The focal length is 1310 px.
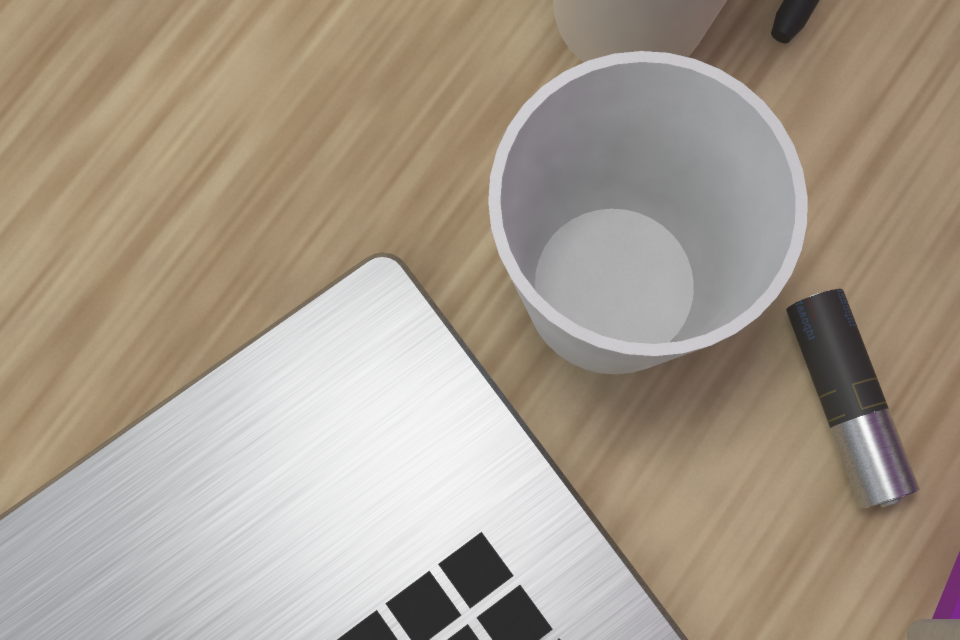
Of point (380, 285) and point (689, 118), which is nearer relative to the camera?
point (689, 118)

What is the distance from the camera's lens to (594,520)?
15.31 inches

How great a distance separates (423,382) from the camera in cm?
39.7

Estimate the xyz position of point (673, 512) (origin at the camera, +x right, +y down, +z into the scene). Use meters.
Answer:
(0.059, 0.059, 0.400)

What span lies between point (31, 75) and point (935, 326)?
0.998ft

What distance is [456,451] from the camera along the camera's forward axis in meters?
0.393

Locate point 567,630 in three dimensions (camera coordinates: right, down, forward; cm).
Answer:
(2.5, 9.0, 38.1)

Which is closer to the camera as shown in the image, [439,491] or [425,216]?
[439,491]

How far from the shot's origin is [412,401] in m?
0.396

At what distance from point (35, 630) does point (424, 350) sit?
5.51 inches

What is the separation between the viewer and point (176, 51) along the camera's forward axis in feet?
1.425

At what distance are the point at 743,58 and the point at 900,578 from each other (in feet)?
0.570

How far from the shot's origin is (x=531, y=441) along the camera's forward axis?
393 mm

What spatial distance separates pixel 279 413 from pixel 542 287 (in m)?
0.091

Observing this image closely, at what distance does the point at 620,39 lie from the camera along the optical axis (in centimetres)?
39.7

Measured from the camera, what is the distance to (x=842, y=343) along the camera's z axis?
15.48 inches

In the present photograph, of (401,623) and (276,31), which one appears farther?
(276,31)
